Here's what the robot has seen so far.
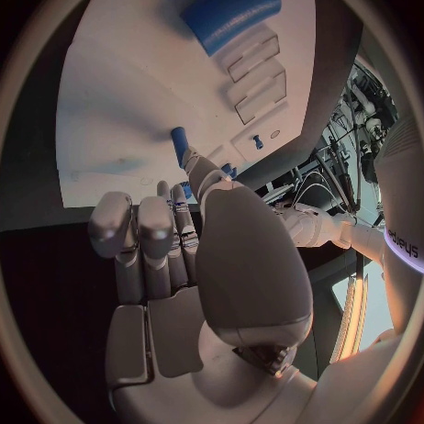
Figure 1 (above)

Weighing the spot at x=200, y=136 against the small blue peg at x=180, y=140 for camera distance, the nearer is the small blue peg at x=180, y=140.
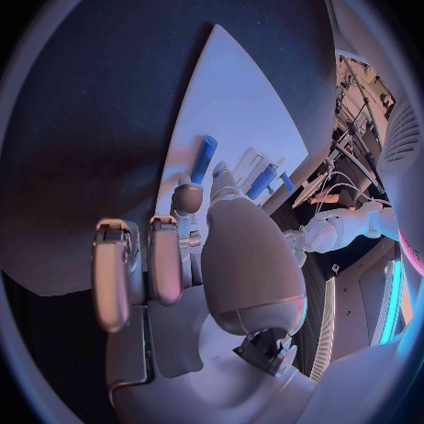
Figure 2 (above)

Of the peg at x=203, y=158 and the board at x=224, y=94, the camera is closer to the board.
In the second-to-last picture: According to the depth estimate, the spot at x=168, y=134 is 13.9 cm from the camera.
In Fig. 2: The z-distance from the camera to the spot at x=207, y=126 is 10.8 cm.
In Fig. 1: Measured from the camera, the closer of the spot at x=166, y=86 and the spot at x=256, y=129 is the spot at x=166, y=86.
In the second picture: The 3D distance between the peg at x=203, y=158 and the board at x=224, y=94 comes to 5.3 cm.
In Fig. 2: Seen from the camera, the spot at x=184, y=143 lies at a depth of 11.0 cm.
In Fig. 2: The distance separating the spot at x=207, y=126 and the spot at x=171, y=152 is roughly 3.9 cm.
